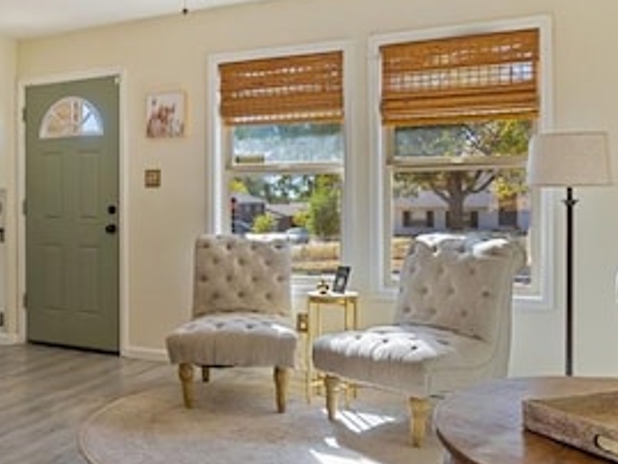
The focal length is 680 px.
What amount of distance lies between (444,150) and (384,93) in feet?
1.63

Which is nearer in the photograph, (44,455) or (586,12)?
(44,455)

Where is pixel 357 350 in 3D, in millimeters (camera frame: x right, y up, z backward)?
(209, -575, -3490)

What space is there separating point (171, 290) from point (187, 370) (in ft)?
3.92

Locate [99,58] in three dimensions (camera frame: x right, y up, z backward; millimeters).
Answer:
(-1606, 1341, -4989)

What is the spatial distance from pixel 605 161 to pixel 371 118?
1.42 metres

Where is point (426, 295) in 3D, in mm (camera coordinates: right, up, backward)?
(593, -334, -3905)

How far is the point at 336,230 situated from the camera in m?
4.54

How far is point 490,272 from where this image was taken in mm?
3651

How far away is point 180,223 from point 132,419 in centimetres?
168

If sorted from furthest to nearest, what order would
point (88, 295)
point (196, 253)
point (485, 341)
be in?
1. point (88, 295)
2. point (196, 253)
3. point (485, 341)

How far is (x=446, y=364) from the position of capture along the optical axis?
3.36 meters

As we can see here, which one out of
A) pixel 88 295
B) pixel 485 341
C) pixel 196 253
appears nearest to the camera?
pixel 485 341

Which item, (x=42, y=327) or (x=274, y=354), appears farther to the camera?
(x=42, y=327)

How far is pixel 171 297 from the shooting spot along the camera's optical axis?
4.92 m

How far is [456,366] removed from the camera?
3401 mm

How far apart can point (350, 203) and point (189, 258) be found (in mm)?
1234

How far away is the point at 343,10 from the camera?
14.6 ft

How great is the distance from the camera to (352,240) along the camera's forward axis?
445 cm

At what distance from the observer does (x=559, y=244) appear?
4119mm

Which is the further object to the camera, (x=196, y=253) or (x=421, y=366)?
(x=196, y=253)

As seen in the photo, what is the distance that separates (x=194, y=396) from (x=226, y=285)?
71 cm

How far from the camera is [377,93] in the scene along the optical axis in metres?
4.38
